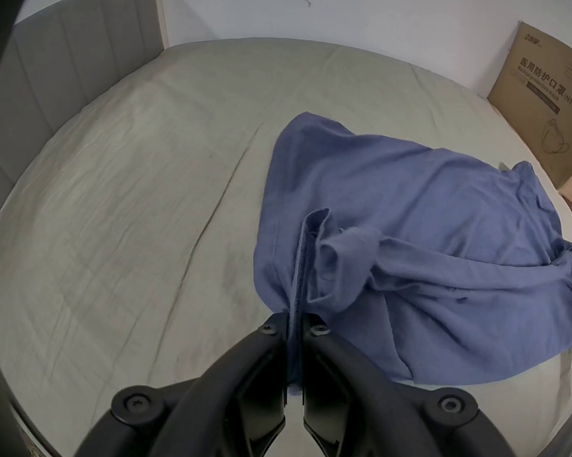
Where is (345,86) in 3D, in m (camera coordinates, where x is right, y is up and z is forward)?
(0.119, 0.287, 0.369)

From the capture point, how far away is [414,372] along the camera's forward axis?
4.86 inches

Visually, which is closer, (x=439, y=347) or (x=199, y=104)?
(x=439, y=347)

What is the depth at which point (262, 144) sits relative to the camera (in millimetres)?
255

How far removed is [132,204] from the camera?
20.3cm

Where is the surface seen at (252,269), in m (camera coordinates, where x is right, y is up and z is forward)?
(-0.027, -0.033, 0.176)

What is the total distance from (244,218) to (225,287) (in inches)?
2.60

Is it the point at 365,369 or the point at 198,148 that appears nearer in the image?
the point at 365,369

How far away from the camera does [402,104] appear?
352 mm

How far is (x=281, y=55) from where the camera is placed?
1.555ft

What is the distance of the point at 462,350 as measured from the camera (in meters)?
0.127

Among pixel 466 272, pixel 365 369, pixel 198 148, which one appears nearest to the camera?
pixel 365 369

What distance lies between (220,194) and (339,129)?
0.170 meters

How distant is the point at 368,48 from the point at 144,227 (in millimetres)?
949

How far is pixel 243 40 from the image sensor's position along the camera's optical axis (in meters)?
0.601

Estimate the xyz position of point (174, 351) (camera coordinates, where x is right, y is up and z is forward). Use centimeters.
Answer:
(-8.7, -9.5, 13.8)

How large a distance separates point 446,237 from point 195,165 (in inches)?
11.35

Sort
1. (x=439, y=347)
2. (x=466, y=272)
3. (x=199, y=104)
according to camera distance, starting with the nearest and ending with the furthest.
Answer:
(x=439, y=347) → (x=466, y=272) → (x=199, y=104)

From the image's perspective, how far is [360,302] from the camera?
0.493 feet

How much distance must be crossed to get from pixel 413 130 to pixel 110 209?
45.3cm

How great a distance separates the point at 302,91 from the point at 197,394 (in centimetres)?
41.7

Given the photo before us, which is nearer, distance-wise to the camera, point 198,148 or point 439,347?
point 439,347

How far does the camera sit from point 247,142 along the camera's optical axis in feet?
0.839
